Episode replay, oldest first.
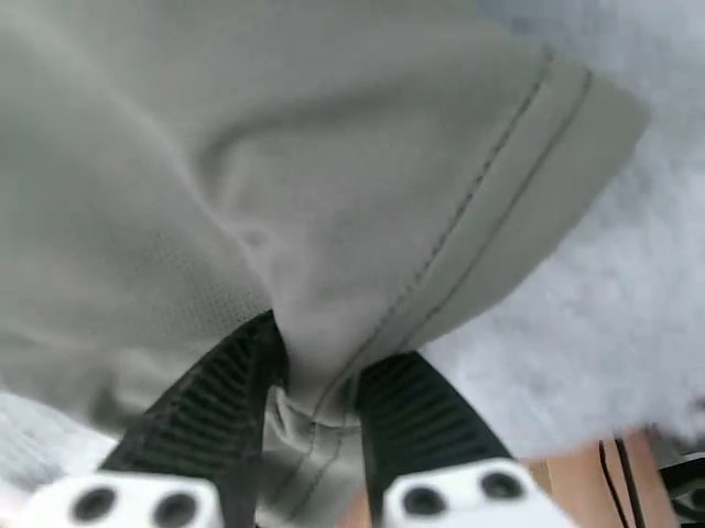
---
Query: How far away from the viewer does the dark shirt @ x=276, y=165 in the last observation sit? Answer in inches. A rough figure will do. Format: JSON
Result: {"value_in": 4}
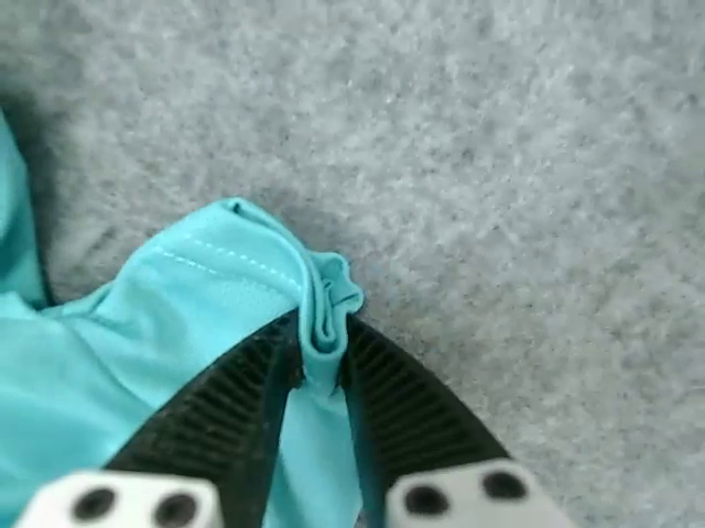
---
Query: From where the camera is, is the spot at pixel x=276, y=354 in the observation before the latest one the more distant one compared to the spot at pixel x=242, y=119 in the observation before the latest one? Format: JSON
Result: {"value": true}
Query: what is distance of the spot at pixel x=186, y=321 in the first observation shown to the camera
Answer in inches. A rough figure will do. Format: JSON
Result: {"value_in": 5}
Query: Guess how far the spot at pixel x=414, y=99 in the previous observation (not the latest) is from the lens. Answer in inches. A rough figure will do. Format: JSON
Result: {"value_in": 3}
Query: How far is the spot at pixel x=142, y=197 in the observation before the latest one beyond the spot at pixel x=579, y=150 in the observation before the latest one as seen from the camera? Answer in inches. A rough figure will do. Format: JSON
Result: {"value_in": 1}
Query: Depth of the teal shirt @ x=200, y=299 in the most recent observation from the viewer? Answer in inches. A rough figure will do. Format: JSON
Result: {"value_in": 5}
